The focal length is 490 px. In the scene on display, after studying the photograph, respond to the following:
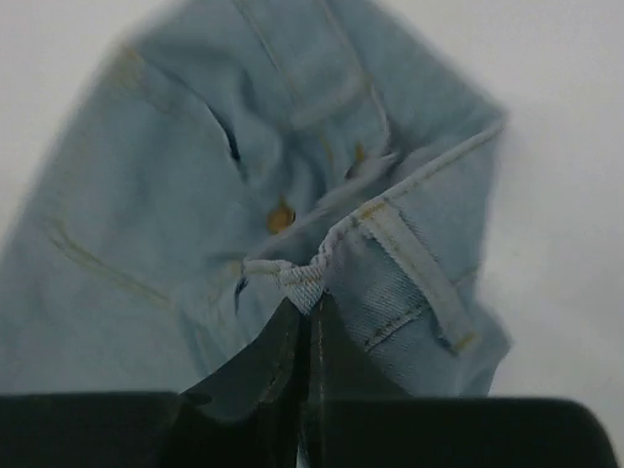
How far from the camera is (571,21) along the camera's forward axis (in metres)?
0.298

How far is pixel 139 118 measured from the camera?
1.084 ft

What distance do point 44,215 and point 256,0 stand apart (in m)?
0.206

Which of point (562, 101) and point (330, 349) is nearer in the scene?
point (330, 349)

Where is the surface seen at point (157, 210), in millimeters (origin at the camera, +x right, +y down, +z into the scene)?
(-101, -16, 321)

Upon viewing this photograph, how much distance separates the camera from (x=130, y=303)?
0.317 m

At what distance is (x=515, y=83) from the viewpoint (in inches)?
11.84

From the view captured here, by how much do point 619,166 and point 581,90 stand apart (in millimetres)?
53

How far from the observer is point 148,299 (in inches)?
12.38

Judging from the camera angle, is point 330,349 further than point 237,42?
No

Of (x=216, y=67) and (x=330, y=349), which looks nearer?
(x=330, y=349)

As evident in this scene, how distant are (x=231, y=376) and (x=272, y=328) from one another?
0.093 ft

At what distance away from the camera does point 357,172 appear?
290mm

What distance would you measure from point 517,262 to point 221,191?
192mm

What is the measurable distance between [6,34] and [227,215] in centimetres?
21.6

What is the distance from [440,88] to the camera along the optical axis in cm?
30.4

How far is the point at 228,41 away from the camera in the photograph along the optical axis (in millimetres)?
316

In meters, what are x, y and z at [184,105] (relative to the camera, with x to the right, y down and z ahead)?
(-0.084, -0.085, 0.325)

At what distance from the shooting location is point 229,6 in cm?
31.9

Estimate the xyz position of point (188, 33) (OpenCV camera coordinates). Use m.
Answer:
(-0.082, -0.133, 0.325)
